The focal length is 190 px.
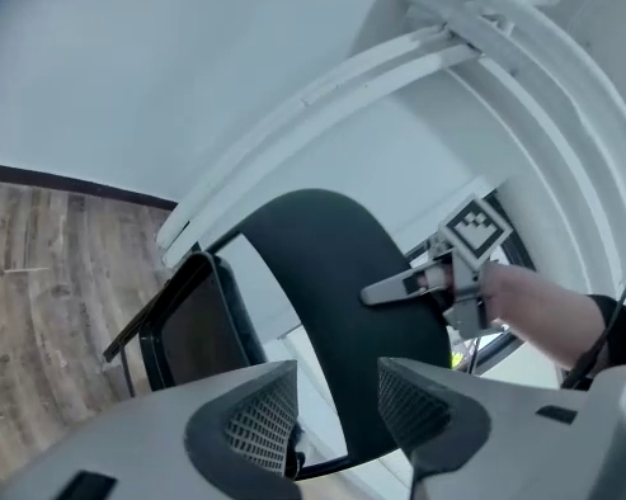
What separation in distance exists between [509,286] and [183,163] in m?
1.515

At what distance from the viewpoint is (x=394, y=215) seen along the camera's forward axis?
0.854m

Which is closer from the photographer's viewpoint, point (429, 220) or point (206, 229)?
point (429, 220)

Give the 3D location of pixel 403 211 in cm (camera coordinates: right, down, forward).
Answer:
(42.1, -19.0, 84.2)

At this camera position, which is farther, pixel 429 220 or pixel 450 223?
pixel 429 220

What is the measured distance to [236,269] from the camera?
1.146 meters

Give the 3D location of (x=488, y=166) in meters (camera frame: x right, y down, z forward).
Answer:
(0.860, -0.448, 0.707)

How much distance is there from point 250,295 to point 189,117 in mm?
1056

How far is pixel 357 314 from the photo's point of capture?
0.238 metres

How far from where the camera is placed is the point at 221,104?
90.7 centimetres

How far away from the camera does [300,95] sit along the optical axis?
76.9 centimetres

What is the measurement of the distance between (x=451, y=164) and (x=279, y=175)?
0.895m

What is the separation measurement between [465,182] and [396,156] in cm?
36.2

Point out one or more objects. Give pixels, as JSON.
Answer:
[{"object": "backrest", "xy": [337, 276]}]

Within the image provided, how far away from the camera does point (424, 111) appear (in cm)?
81.3

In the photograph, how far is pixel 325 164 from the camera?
3.173ft

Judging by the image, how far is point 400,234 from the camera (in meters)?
0.840

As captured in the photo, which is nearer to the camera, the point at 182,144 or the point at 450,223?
the point at 450,223
